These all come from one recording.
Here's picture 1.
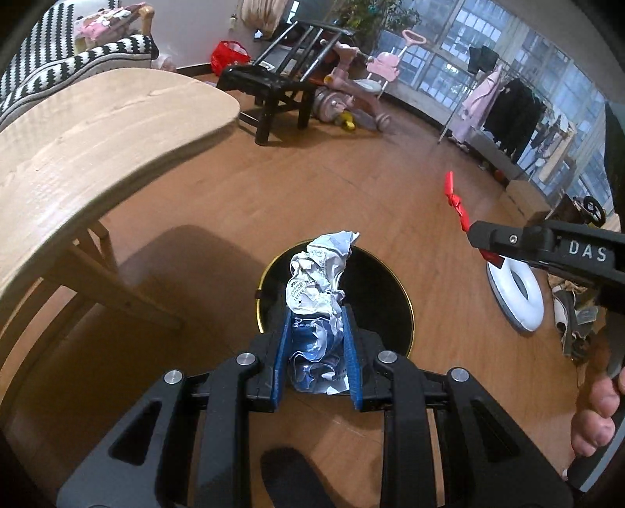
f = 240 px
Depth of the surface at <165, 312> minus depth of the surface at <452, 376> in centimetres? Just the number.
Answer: 31.4
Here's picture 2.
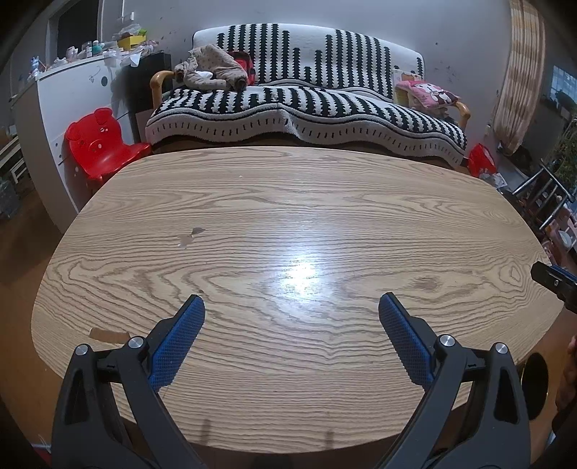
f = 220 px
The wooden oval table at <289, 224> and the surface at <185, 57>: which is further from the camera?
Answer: surface at <185, 57>
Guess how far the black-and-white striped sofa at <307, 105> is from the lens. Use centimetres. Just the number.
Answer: 80.7
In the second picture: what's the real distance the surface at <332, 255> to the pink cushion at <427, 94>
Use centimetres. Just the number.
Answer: 126.2
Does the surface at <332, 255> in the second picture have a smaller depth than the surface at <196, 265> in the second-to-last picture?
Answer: Yep.
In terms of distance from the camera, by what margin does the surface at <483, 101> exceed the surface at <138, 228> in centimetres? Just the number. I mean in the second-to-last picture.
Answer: 87.4
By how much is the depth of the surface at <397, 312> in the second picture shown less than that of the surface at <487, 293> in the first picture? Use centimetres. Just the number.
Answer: 77.3
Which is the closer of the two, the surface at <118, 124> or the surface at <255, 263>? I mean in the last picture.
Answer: surface at <255, 263>
